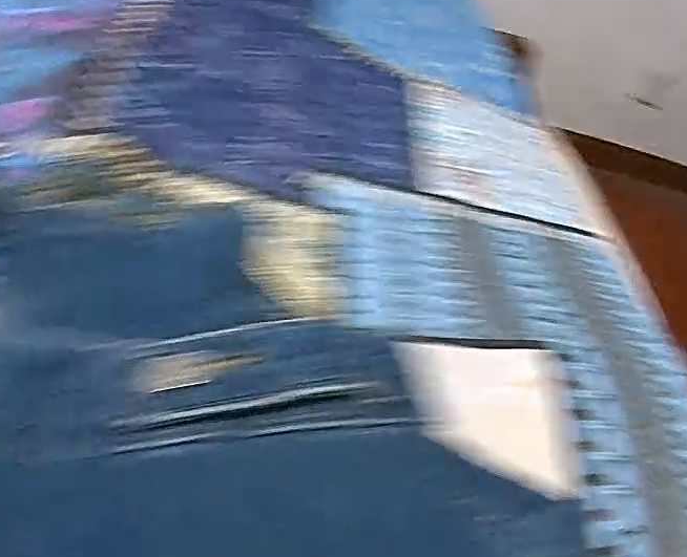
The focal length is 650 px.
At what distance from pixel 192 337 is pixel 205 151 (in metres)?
0.182

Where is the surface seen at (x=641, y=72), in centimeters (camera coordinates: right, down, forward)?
(72.9, -53.4, 141.5)

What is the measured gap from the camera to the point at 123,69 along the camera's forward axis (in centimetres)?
37.1

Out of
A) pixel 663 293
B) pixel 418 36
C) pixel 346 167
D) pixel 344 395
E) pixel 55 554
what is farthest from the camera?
pixel 663 293

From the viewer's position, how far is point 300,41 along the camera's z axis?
0.461m

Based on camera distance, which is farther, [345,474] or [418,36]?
[418,36]

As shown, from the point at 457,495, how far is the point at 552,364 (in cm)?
9.7

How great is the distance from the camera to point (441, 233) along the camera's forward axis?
1.249ft

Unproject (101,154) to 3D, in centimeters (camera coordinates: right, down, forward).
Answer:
(-12.4, -7.1, 32.7)

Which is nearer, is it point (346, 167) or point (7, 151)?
point (7, 151)

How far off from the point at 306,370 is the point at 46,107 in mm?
242

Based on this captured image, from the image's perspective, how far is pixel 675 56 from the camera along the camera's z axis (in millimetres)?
1370

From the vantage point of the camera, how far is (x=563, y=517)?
217 millimetres

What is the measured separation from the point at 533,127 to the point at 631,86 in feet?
3.687

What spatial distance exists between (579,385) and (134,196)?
0.230 metres

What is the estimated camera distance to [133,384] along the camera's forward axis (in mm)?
210

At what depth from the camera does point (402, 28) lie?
540 mm

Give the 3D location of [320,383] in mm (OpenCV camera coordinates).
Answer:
(-8, 39, 238)

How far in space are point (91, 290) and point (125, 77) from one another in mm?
196

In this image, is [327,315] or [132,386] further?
[327,315]

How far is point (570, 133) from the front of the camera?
1.548 meters

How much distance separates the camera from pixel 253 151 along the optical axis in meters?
0.392

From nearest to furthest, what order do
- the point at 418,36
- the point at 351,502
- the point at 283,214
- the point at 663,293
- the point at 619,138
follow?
the point at 351,502
the point at 283,214
the point at 418,36
the point at 663,293
the point at 619,138
